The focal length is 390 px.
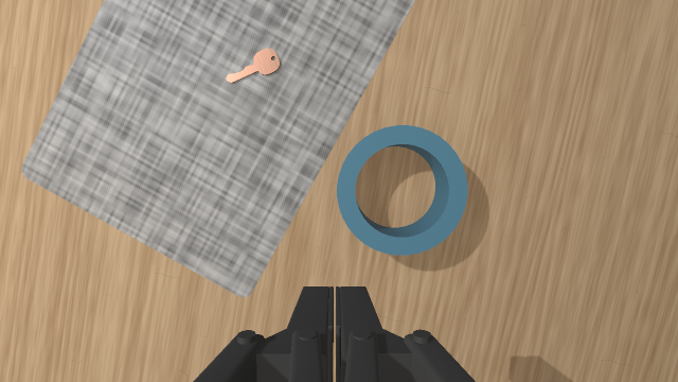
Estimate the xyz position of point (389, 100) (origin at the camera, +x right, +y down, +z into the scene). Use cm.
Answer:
(4.6, -8.3, 35.9)

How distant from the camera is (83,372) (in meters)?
0.38

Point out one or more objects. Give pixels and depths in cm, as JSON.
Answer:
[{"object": "key", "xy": [259, 65], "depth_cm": 35.6}]

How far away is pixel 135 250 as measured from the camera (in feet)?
1.23

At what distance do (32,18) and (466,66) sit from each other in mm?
402

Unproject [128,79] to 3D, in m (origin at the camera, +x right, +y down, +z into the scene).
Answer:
(-0.195, -0.104, 0.362)

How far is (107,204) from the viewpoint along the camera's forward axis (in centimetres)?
37.1

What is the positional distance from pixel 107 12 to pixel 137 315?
0.29 m

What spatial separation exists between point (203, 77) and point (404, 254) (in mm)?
240

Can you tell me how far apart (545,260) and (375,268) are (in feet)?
0.52

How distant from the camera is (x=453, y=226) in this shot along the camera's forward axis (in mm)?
318

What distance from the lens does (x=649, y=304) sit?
0.37 metres

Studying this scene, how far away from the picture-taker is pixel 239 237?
14.61 inches

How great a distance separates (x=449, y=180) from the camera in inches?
12.43

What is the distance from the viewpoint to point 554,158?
36.0 centimetres
